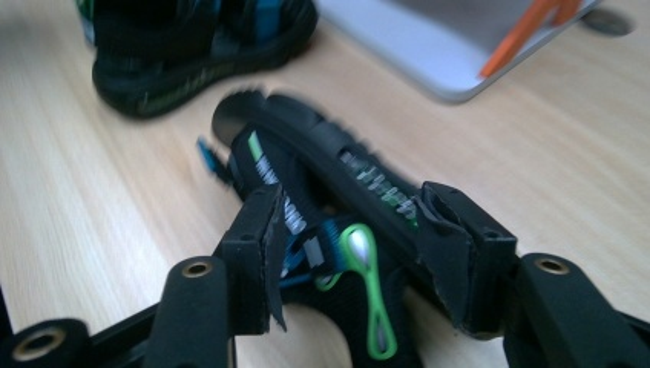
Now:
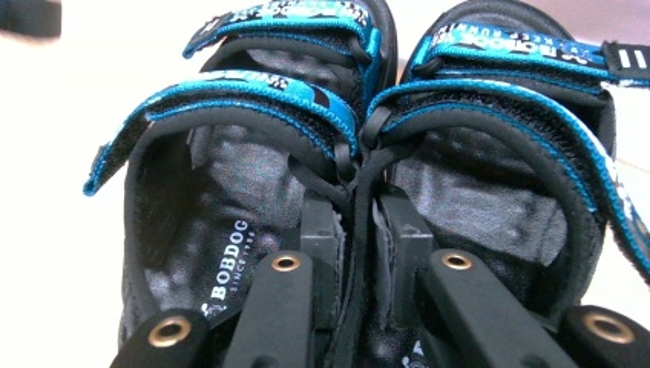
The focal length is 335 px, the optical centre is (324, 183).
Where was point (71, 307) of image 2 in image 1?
[81, 84]
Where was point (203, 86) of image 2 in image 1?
out of view
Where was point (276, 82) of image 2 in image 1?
out of view
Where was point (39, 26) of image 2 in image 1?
out of view
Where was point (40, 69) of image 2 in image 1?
out of view
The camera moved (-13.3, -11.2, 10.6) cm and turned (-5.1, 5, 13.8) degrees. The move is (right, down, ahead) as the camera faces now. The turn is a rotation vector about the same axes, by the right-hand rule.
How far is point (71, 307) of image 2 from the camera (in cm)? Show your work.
Same point in image 1: (81, 84)
Lens distortion: small
With the camera's turn undone = (81, 84) rotated by (5.1, -5, -13.8) degrees = (4, 114)
Shift in y = 114 - 307 = -193 px
Pixels from centre = 114 - 183 = -69 px
Depth = (focal length * move down - pixels from centre * move ahead) / shift = (335 * (-11.2) - (-69) * 10.6) / (-193) = (-3752 - (-731.4)) / (-193) = -3020.6 / (-193) = 15.7 cm
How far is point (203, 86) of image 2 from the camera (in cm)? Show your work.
Same point in image 1: out of view, so can't triangulate
Depth: about 8.5 cm
